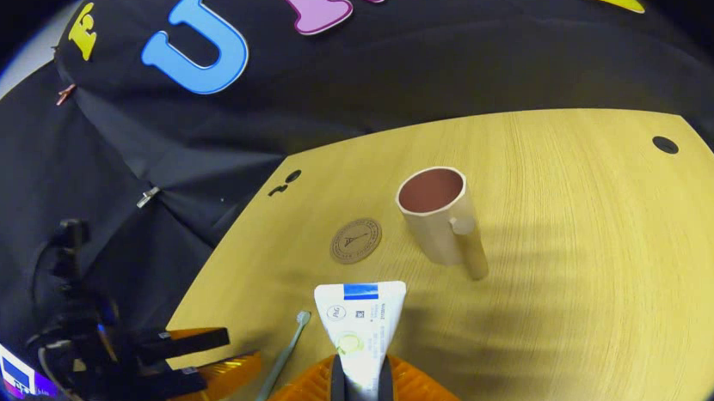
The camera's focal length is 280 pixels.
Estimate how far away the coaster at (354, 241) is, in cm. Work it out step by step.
Real size ≈ 9.5 cm
Edges: (332, 257), (380, 225)
Apparent size = √((380 − 332)² + (257 − 225)²) = 58 px
Distance from the camera = focal length × real size ÷ apparent size = 280 × 9.5 ÷ 58 = 45.9 cm
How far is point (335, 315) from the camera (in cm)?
14.3
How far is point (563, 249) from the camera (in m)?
0.245
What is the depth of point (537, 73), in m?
0.339
